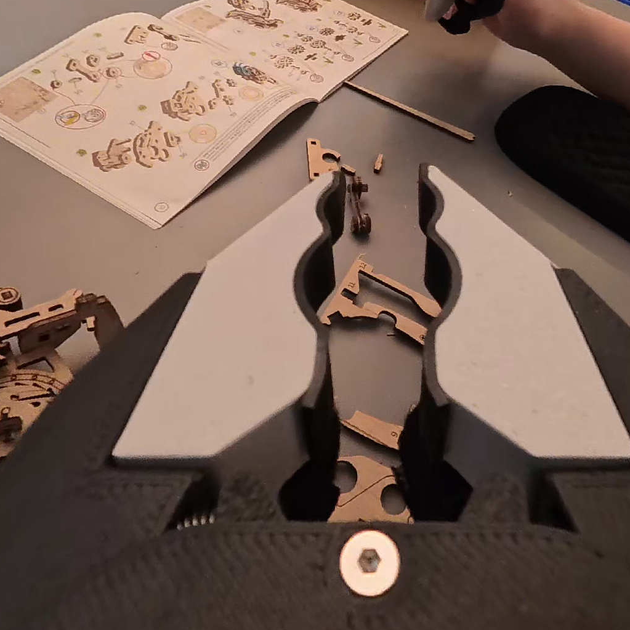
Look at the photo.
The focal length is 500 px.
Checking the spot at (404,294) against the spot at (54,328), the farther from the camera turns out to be the spot at (404,294).
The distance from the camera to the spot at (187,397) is 8 centimeters.
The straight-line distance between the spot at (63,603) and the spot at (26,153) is 27 centimeters.
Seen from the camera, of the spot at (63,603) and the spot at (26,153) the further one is the spot at (26,153).
